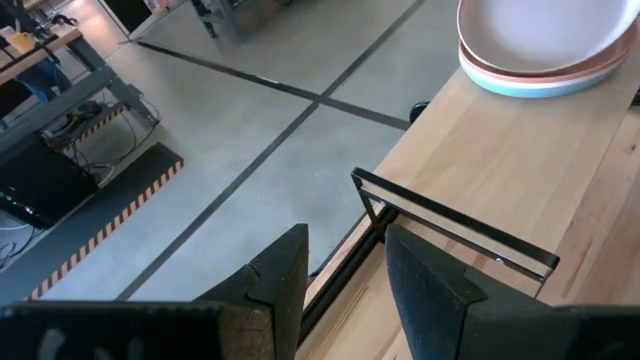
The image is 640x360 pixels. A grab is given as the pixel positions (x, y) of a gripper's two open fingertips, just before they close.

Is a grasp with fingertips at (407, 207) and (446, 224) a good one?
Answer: No

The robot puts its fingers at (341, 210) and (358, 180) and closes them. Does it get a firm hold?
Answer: No

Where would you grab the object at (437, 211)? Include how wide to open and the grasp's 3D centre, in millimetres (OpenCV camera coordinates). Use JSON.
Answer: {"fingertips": [[421, 237], [458, 207]], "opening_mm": 49, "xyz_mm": [117, 39, 320]}

